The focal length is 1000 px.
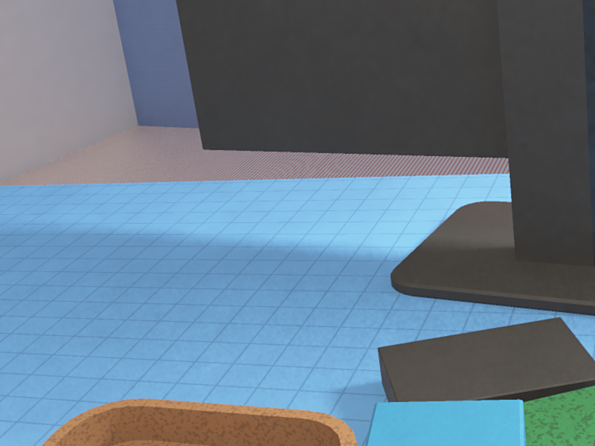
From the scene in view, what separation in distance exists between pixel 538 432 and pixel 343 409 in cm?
12.9

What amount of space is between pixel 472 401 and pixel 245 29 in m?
0.455

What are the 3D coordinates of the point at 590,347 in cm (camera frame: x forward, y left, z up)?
(59.8, -17.6, -7.5)

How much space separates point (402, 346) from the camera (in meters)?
0.579

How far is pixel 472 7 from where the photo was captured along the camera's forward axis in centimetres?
68.4

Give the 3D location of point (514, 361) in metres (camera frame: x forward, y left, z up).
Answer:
(0.544, -0.118, -0.076)

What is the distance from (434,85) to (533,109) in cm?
8.6

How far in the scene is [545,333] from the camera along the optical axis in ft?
1.867

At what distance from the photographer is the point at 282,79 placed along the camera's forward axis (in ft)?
2.570

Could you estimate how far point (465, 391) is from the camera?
0.522 m

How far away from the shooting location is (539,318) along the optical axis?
25.28 inches

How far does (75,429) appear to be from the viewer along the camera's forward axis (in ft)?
1.787

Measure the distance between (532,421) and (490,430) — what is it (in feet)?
0.373

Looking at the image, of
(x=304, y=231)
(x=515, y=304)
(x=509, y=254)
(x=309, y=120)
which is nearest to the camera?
(x=515, y=304)

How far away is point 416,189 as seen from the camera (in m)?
0.913

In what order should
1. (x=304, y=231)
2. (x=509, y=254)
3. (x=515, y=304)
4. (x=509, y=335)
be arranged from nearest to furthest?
(x=509, y=335)
(x=515, y=304)
(x=509, y=254)
(x=304, y=231)

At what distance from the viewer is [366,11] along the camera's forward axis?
2.379 ft

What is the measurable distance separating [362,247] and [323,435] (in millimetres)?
300

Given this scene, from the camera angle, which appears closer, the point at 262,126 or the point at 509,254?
the point at 509,254

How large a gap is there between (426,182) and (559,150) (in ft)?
0.887

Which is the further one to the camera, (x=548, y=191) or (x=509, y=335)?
(x=548, y=191)

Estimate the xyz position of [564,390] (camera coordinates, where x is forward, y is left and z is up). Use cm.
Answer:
(51.7, -13.8, -8.7)

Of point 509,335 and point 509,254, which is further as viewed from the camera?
point 509,254
